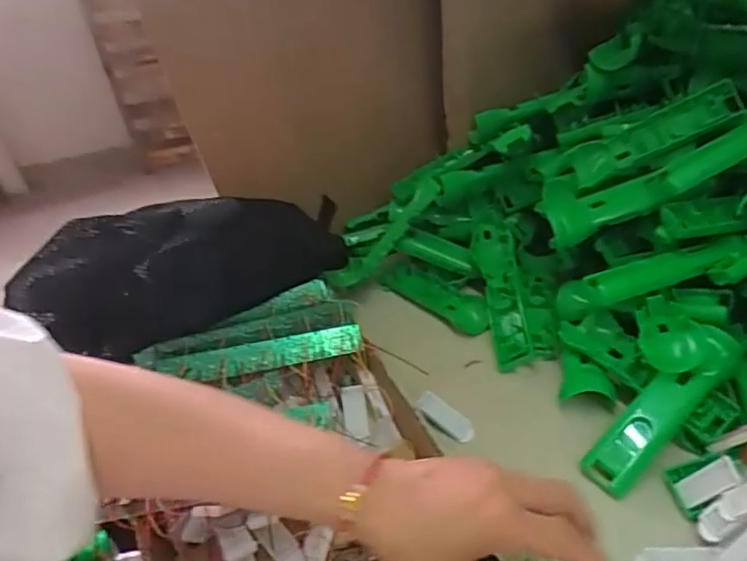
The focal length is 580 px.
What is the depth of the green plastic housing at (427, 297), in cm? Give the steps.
Edges: (384, 272), (488, 328)
Physical size ≈ 13.9 cm
Apparent size = √((488 - 384)² + (328 - 272)²) = 118 px
Distance = focal length · physical size / apparent size = 580 · 13.9 / 118 = 68.3 cm
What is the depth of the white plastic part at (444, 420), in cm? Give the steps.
Edges: (418, 398), (473, 438)
Physical size ≈ 6.2 cm
Apparent size = √((473 - 418)² + (438 - 398)²) = 68 px
Distance = focal length · physical size / apparent size = 580 · 6.2 / 68 = 52.9 cm
